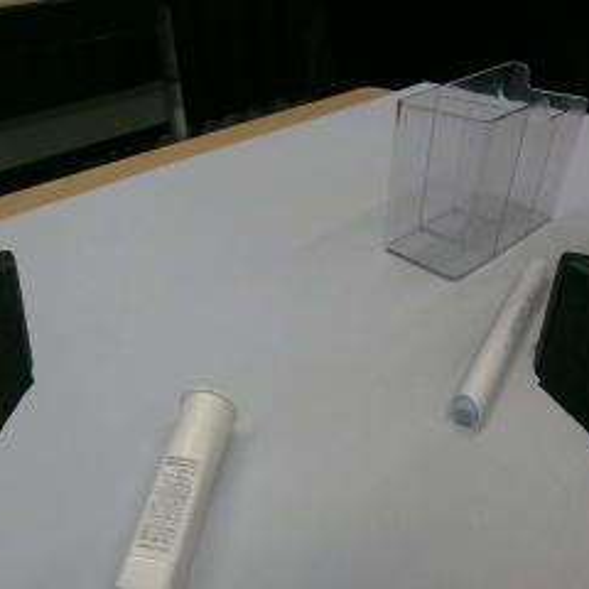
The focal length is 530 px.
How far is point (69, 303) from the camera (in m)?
0.350
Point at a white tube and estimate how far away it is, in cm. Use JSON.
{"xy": [173, 538], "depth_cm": 19.0}
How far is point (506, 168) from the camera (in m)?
0.310
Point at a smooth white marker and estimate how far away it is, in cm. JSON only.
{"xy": [479, 386], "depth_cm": 24.8}
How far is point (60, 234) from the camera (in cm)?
42.9
